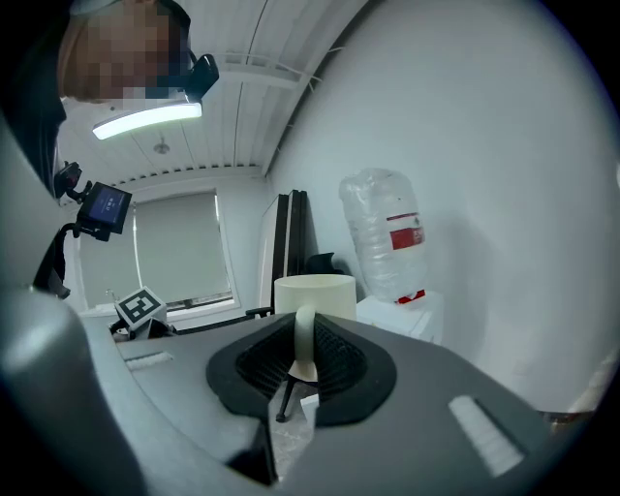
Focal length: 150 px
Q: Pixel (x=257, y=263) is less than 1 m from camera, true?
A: No
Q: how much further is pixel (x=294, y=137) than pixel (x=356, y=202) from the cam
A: 1.13 m
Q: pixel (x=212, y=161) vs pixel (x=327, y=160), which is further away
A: Pixel (x=212, y=161)
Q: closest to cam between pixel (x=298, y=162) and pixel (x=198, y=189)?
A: Pixel (x=298, y=162)
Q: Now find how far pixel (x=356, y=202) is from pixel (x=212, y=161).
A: 2.64 m
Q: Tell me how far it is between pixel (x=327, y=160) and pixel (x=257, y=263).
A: 1.93 m
